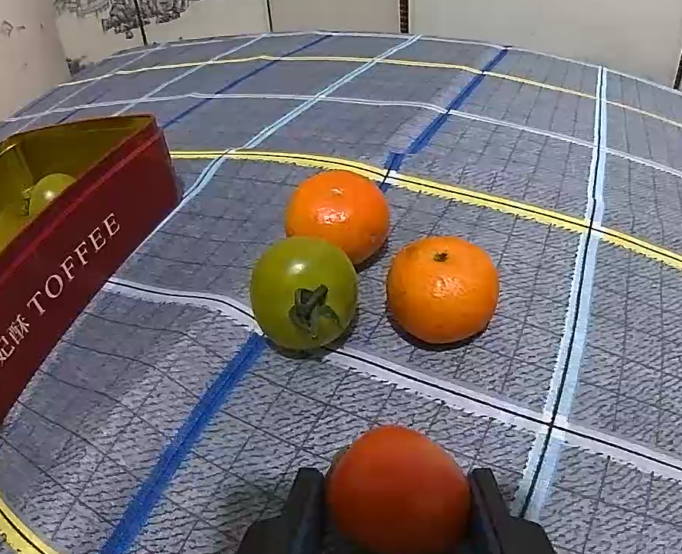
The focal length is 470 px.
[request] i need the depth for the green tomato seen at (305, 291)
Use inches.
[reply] 5.6
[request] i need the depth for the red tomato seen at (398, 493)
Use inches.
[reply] 3.6
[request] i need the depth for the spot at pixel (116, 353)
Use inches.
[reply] 6.6
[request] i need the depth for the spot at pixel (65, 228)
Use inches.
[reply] 7.0
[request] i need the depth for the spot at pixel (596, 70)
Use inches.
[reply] 15.8
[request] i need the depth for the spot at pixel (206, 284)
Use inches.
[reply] 7.5
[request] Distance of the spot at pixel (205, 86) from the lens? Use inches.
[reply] 16.4
